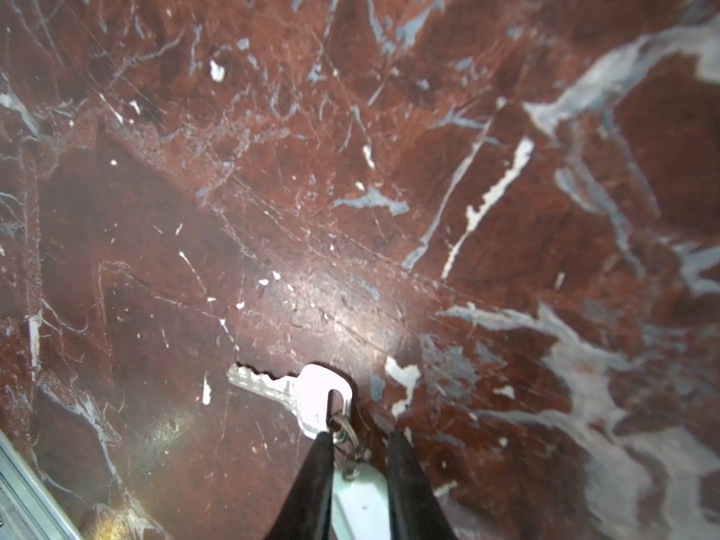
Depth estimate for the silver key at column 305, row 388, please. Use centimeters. 10.5 cm
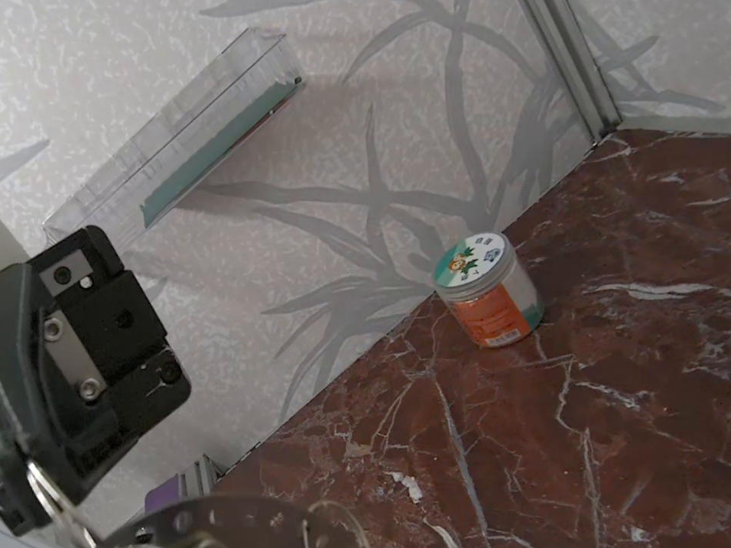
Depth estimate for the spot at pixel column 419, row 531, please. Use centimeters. 50.2 cm
